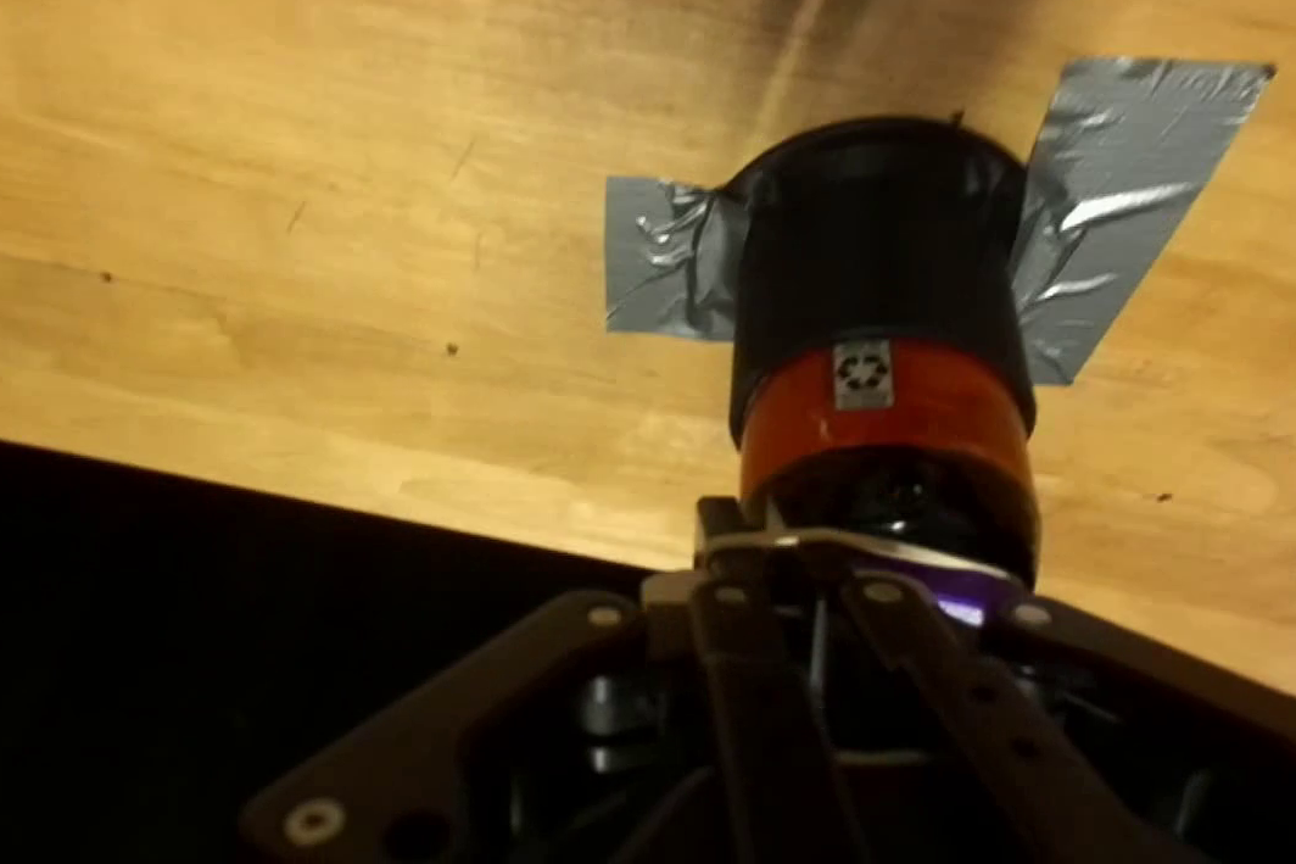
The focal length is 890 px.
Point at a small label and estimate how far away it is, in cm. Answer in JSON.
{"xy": [861, 373], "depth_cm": 21.5}
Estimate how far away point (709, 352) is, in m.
0.340
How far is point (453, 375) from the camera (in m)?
0.373
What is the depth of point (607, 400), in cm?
37.3
